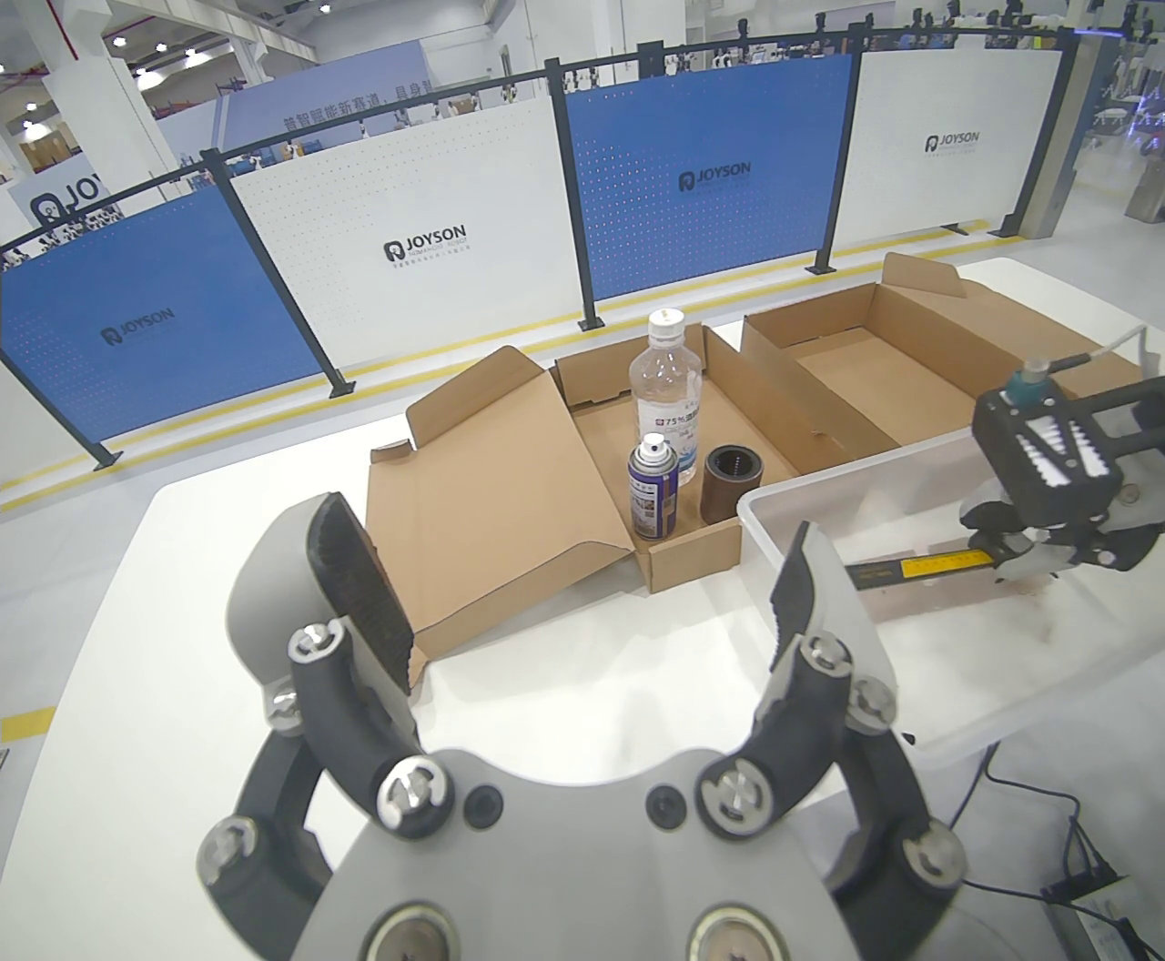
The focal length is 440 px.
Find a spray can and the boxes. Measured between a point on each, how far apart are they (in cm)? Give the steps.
Spray can: at (653, 489), depth ≈ 38.3 cm
Boxes: at (493, 492), depth ≈ 46.6 cm
Difference in the image plane ≈ 15.5 cm
Depth difference = 46.6 − 38.3 = 8.3 cm
Distance = √(difference in the image plane² + depth difference²) = √(15.5² + 8.3²) = 17.6 cm
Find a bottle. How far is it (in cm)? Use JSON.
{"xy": [667, 381], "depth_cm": 38.1}
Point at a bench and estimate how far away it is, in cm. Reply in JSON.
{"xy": [183, 637], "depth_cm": 44.0}
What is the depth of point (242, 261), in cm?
200.3
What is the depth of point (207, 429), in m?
2.39
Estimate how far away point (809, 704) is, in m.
0.07
